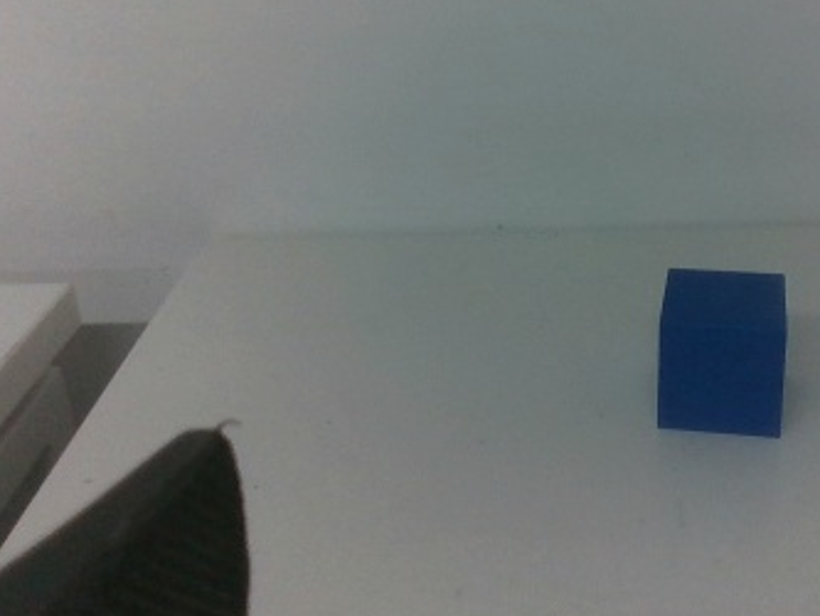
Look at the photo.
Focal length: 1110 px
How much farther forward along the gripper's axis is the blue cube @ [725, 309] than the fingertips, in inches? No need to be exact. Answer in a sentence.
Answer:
In the pointing direction, the distance still to close between the jaws and the blue cube @ [725, 309] is 12in.
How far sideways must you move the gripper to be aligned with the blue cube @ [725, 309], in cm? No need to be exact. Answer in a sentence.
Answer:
The lateral move that lines the hand up with the blue cube @ [725, 309] is 7cm to the right.
